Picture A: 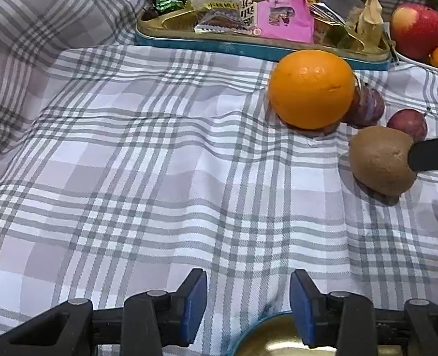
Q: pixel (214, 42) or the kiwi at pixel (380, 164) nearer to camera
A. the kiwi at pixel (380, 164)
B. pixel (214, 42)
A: A
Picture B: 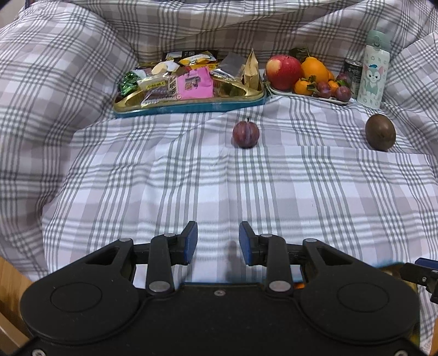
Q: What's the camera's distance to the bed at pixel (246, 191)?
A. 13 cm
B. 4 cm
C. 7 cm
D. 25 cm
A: D
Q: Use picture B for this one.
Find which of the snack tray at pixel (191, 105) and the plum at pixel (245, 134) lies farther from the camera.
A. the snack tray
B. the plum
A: A
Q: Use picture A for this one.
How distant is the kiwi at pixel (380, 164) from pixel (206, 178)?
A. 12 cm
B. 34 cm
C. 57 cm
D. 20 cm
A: A
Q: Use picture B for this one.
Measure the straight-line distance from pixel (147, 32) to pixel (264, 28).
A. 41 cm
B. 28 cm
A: B
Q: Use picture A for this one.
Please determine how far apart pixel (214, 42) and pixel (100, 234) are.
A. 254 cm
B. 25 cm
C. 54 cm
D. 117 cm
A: B
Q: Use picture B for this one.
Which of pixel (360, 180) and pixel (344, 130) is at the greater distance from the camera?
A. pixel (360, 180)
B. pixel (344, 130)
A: B
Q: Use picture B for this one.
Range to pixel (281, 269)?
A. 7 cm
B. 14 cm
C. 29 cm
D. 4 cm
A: A
